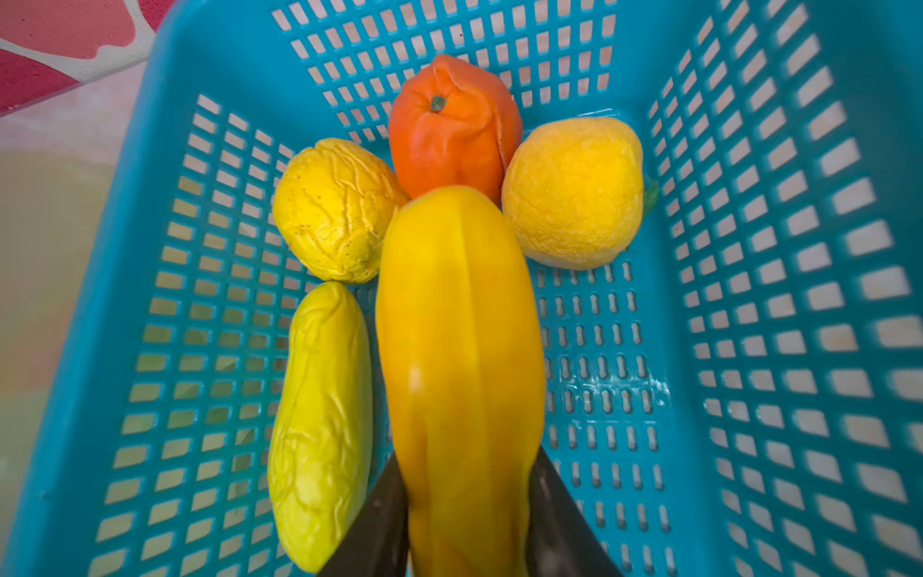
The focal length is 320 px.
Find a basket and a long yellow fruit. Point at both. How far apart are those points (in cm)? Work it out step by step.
Basket: at (732, 441), depth ≈ 12.4 cm
Long yellow fruit: at (459, 339), depth ≈ 7.8 cm
Offset in the image plane ≈ 11.3 cm
Depth offset = 12.4 - 7.8 = 4.6 cm
Total distance = √(offset in the image plane² + depth offset²) = √(11.3² + 4.6²) = 12.2 cm
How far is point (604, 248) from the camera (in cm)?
13.1
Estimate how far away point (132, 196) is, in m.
0.130
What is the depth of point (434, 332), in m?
0.079
